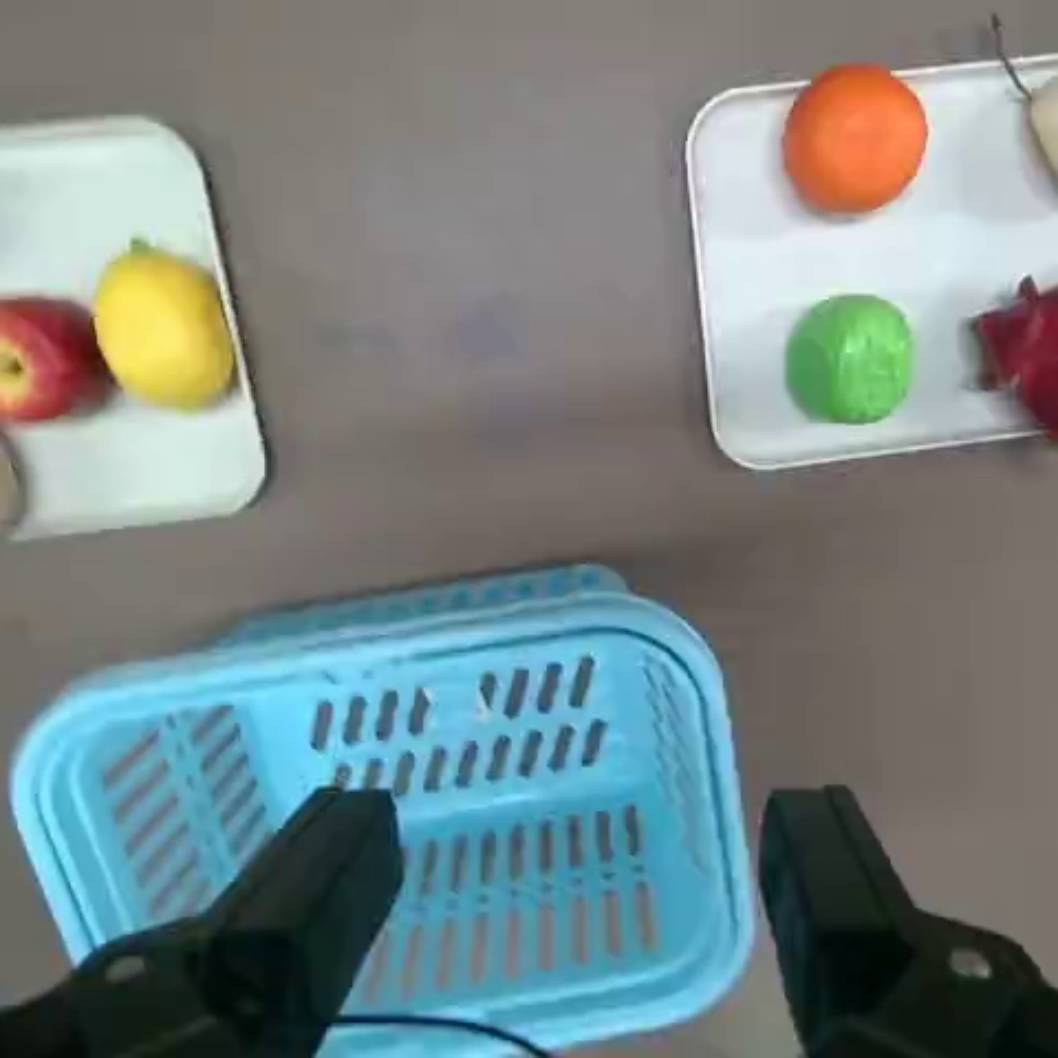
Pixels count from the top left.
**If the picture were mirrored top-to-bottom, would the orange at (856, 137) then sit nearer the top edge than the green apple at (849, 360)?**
no

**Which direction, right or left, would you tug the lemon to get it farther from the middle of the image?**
left

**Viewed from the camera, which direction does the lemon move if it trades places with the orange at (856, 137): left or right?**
right

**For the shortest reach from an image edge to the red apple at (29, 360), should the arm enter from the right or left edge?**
left

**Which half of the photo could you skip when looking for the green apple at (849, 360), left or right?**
left

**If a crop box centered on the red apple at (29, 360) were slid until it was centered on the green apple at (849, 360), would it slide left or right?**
right

